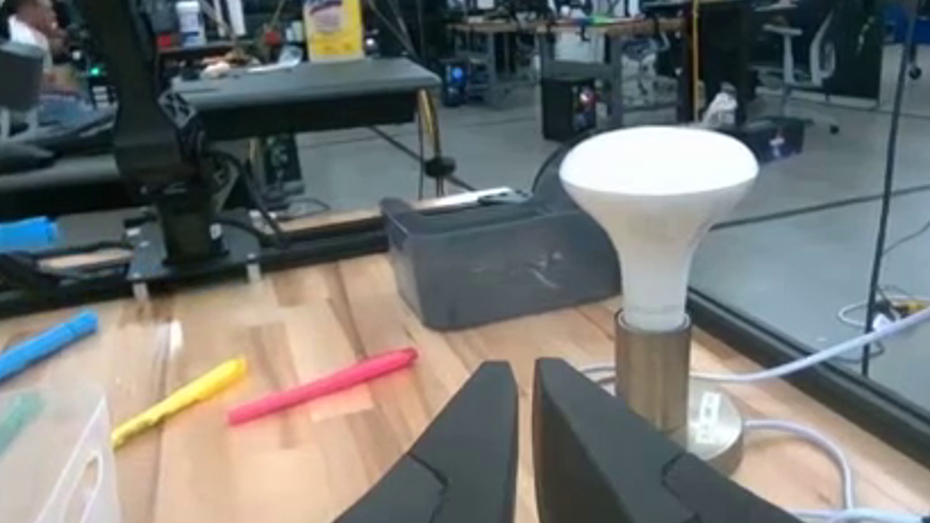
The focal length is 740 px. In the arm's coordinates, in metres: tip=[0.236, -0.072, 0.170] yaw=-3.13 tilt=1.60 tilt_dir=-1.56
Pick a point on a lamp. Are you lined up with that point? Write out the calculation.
Lamp: at (656, 178)
Spot straight below the gripper: below the picture
Gap right in the picture ≈ 0.079 m
Gap up in the picture ≈ 0.233 m
Picture right, in the arm's axes = (cos(yaw), sin(yaw)) = (cos(-3.13), sin(-3.13)) = (-1.000, -0.012)
Picture up, in the arm's axes = (-sin(yaw), cos(yaw)) = (0.012, -1.000)
Move = gap right * picture right + gap up * picture up = 0.079 * (-1.000, -0.012) + 0.233 * (0.012, -1.000) = (-0.076, -0.234) m
Target = tip + move = (0.236, -0.072) + (-0.076, -0.234) = (0.160, -0.306) m
Length of the move = sqrt((-0.076)^2 + (-0.234)^2) = 0.246 m
Lined up (within 0.02 m)? 0.246 >= 0.02, so no
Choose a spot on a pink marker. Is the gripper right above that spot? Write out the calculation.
Pink marker: at (387, 362)
Spot straight below the gripper: below the picture
Gap right in the picture ≈ -0.073 m
Gap up in the picture ≈ 0.375 m
Picture right, in the arm's axes = (cos(yaw), sin(yaw)) = (cos(-3.13), sin(-3.13)) = (-1.000, -0.012)
Picture up, in the arm's axes = (-sin(yaw), cos(yaw)) = (0.012, -1.000)
Move = gap right * picture right + gap up * picture up = -0.073 * (-1.000, -0.012) + 0.375 * (0.012, -1.000) = (0.077, -0.374) m
Target = tip + move = (0.236, -0.072) + (0.077, -0.374) = (0.313, -0.446) m
Length of the move = sqrt(0.077^2 + (-0.374)^2) = 0.382 m
Lined up (within 0.02 m)? 0.382 >= 0.02, so no
